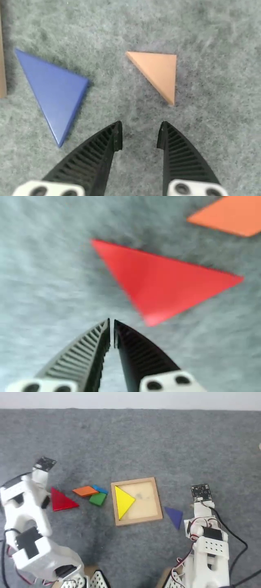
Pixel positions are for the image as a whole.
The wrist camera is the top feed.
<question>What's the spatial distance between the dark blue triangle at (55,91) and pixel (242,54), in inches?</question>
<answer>5.3 inches</answer>
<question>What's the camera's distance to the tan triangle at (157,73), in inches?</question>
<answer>4.8 inches</answer>
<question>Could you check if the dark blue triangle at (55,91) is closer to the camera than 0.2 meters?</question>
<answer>yes</answer>
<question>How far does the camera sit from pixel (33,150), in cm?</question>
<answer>12.3 centimeters</answer>
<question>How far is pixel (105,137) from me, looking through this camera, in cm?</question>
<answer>10.9 centimeters</answer>
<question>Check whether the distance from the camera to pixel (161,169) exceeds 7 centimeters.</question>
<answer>yes</answer>
